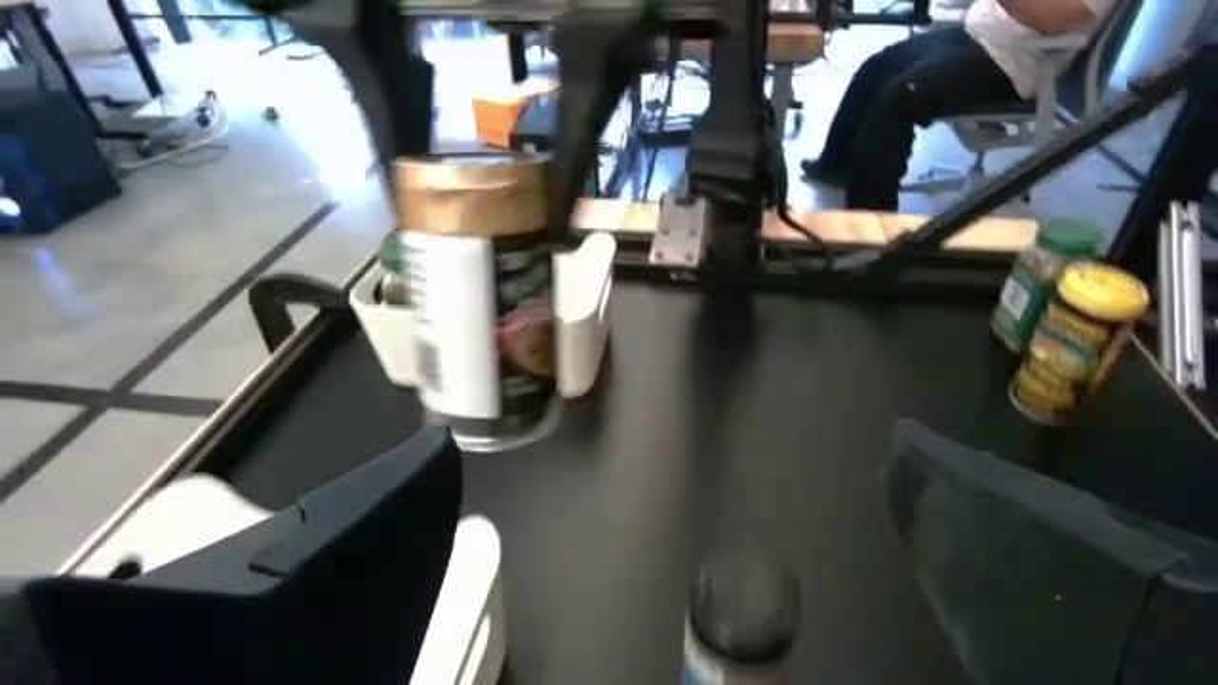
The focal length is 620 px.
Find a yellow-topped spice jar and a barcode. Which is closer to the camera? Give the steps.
Yellow-topped spice jar: at (1100, 297), depth ≈ 40.5 cm
Barcode: at (425, 351), depth ≈ 24.2 cm
Depths: 24.2 < 40.5
Closer to the camera: barcode
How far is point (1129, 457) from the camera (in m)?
0.43
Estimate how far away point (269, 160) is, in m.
3.30
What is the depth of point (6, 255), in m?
2.53
